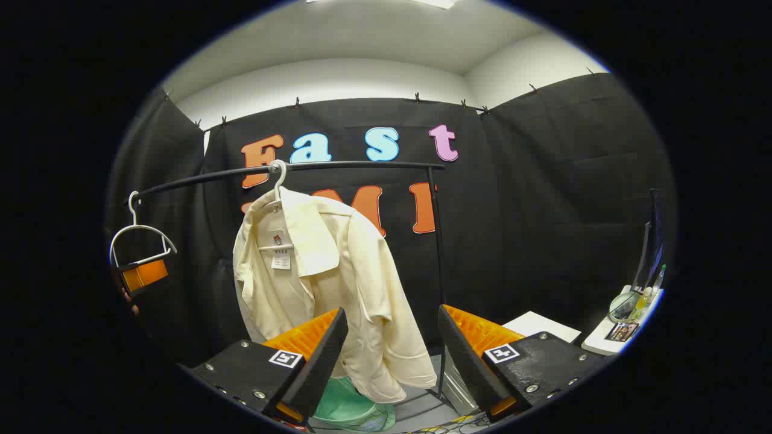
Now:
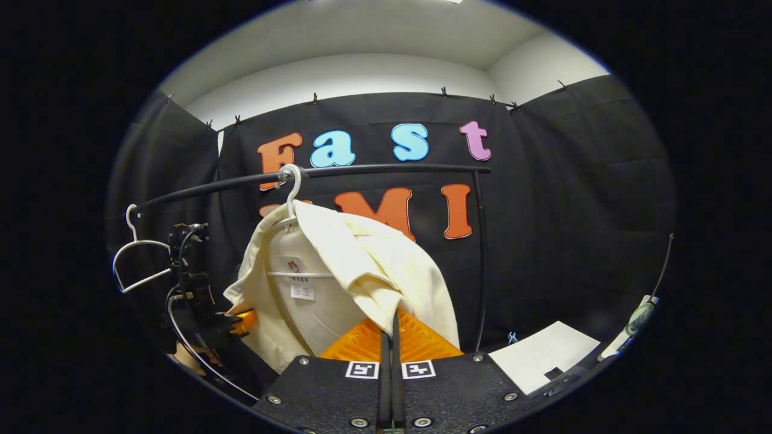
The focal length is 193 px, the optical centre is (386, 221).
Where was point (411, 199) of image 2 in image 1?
[381, 197]
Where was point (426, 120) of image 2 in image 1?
[397, 124]
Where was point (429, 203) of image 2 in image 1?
[399, 201]
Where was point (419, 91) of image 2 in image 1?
[394, 97]
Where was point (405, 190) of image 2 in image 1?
[376, 188]
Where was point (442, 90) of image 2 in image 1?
[416, 96]
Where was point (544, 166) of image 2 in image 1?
[510, 166]
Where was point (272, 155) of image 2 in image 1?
[255, 155]
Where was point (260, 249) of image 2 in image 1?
[252, 226]
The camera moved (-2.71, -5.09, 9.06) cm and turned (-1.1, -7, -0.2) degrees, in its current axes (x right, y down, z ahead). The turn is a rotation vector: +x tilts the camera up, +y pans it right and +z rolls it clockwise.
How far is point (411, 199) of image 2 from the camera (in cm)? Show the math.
Same point in image 1: (381, 197)
Lens distortion: small
With the camera's turn undone = (381, 197) rotated by (1.1, 7, 0.2) degrees = (405, 193)
Parallax in x = 405 − 411 = -6 px, too small to triangulate
Depth by eye ≈ 97.1 cm
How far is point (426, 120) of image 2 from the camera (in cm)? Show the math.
Same point in image 1: (397, 124)
Lens distortion: too large to triangulate
Depth by eye ≈ 97.5 cm
